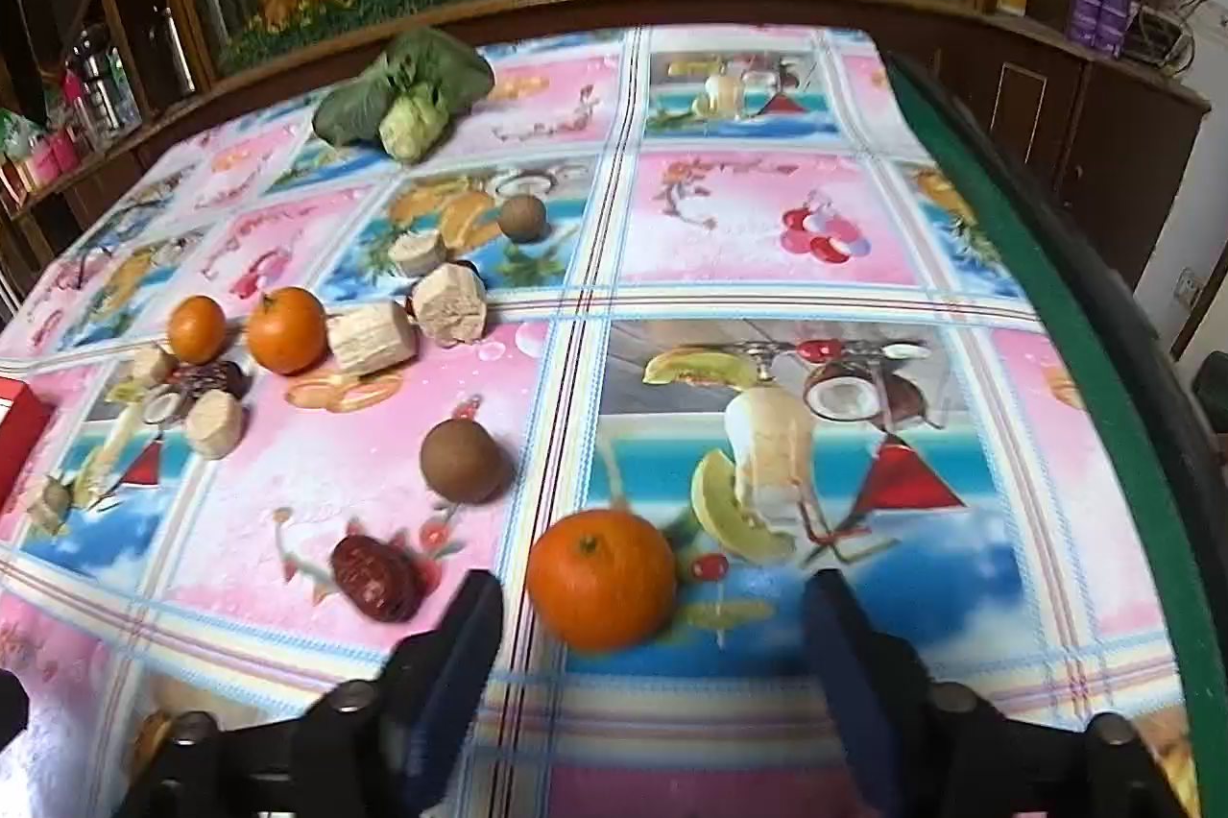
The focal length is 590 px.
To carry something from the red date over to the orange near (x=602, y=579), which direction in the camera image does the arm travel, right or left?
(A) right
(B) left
A

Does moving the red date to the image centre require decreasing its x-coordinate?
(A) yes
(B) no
B

